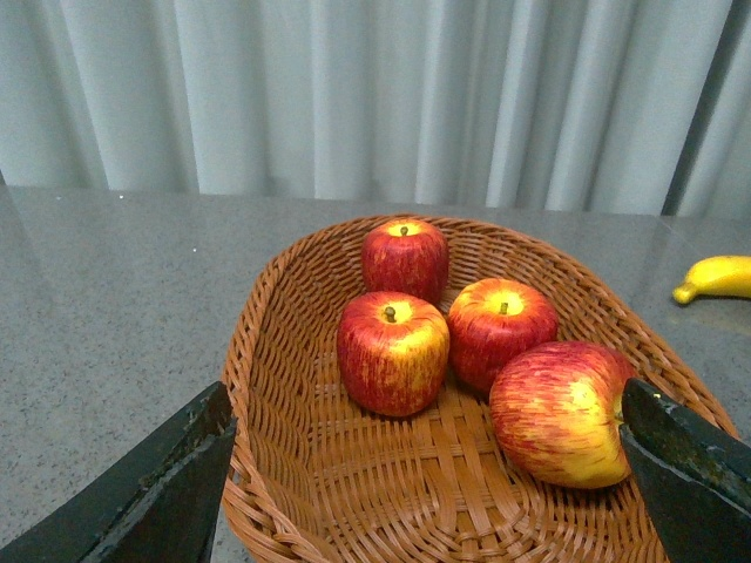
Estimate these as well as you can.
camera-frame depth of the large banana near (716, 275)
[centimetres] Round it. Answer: 43 centimetres
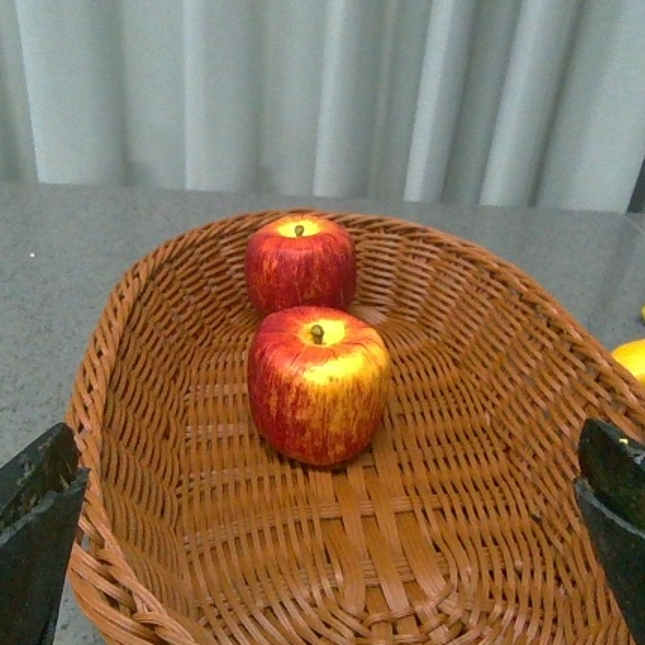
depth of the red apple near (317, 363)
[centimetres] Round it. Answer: 27 centimetres
